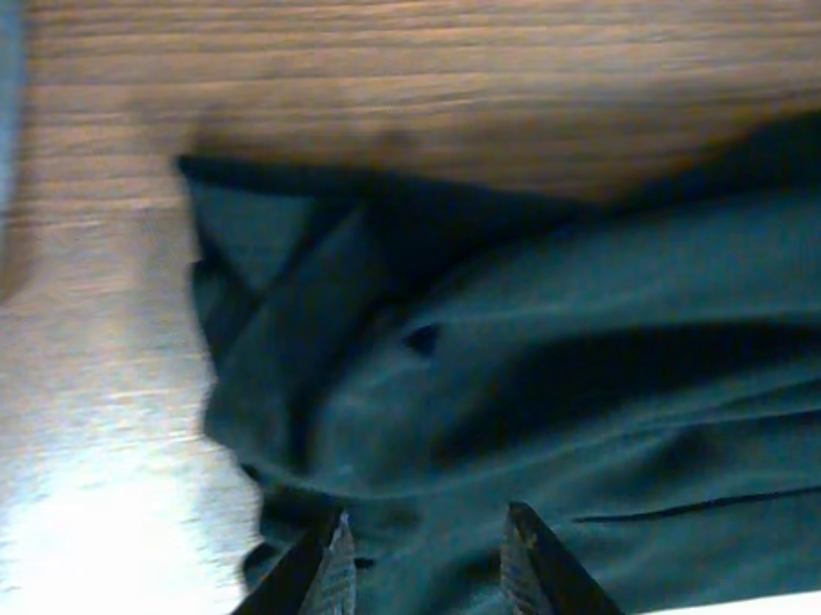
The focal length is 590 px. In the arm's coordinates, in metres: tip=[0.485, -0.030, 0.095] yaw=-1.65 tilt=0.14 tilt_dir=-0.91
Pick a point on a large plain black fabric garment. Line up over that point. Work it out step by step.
Large plain black fabric garment: at (693, 362)
Spot straight below the gripper: (399, 340)
Offset right in the image: about 0.099 m
Offset up in the image: about -0.014 m
Image right, in the arm's axes = (cos(yaw), sin(yaw)) = (cos(-1.65), sin(-1.65)) = (-0.079, -0.997)
Image up, in the arm's axes = (-sin(yaw), cos(yaw)) = (0.997, -0.079)
Move = offset right * image right + offset up * image up = 0.099 * (-0.079, -0.997) + (-0.014) * (0.997, -0.079) = (-0.022, -0.098) m
New position = tip + move = (0.485, -0.030) + (-0.022, -0.098) = (0.463, -0.128) m
Distance to move = sqrt((-0.022)^2 + (-0.098)^2) = 0.100 m
Lined up already (within 0.02 m)? 0.100 >= 0.02, so no
